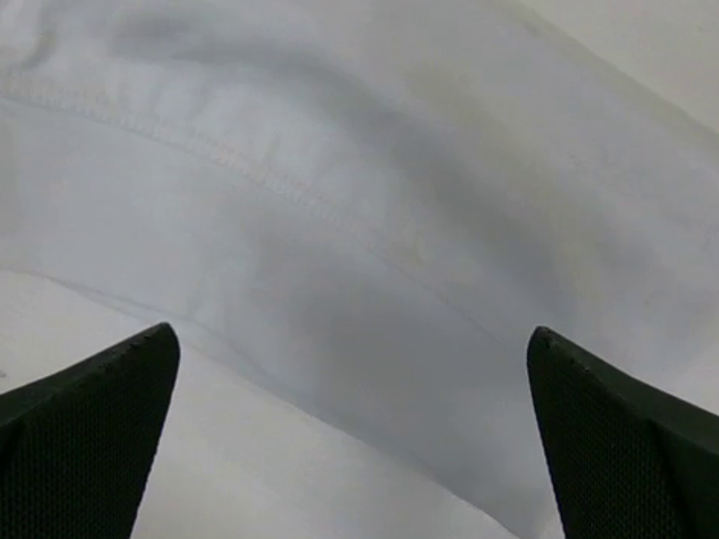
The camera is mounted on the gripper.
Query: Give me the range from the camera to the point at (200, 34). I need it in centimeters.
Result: Looks like 22.2 cm.
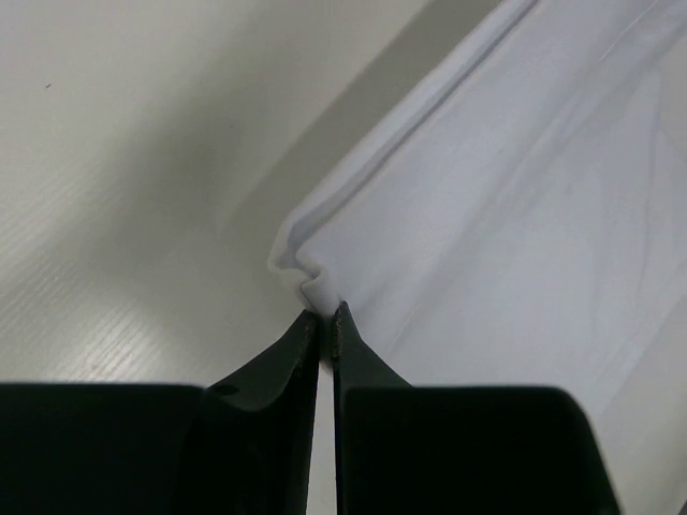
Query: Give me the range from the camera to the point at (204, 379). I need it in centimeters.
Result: Looks like 23.7 cm.
